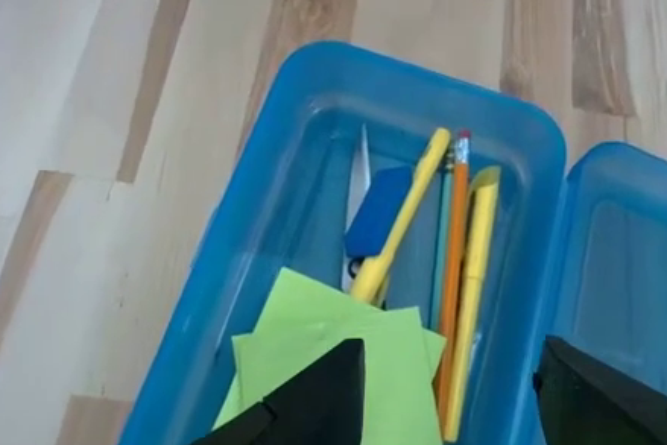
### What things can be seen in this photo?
Blue plastic box, green paper, pencils, yellow pens, a blue object, a pointed metal blade, wooden surface, black gripper fingers

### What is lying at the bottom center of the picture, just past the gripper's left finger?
Light green paper squares

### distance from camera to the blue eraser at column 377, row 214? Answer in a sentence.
I'd estimate 0.235 m.

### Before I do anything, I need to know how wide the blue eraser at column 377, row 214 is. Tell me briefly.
roughly 0.019 m

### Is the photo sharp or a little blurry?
It is a little soft and blurry, though the main objects are still easy to make out.

